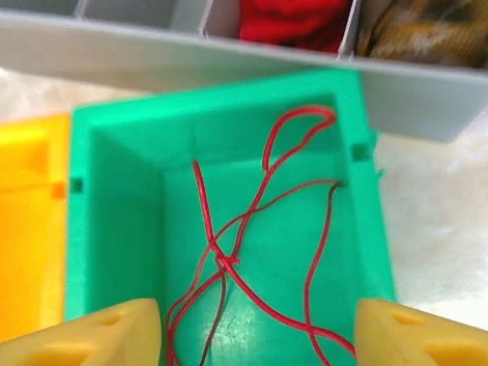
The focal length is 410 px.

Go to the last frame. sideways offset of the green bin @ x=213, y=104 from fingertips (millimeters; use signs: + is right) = -17
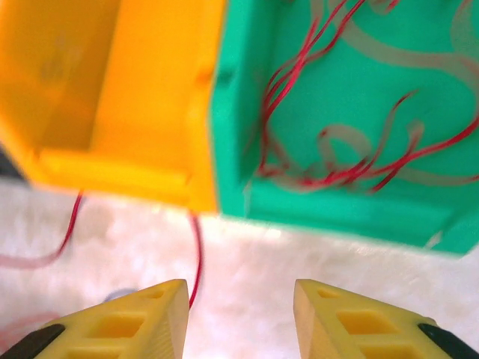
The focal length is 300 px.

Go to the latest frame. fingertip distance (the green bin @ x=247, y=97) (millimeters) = 85
